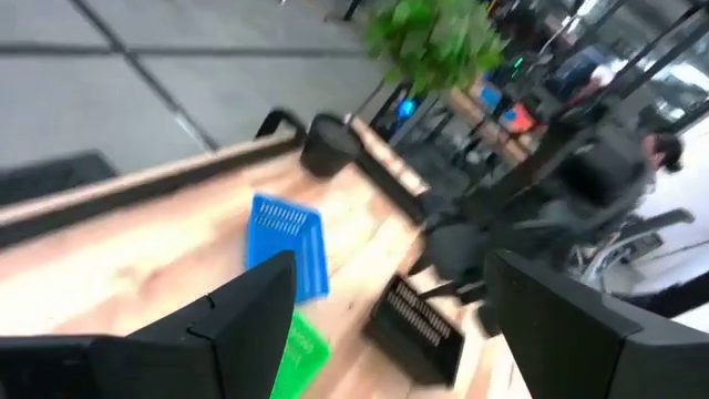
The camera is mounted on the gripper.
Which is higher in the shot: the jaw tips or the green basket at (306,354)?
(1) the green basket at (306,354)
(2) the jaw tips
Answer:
2
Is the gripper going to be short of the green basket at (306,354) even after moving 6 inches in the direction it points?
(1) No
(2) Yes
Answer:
2
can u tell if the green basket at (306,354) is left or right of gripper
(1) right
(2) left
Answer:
2
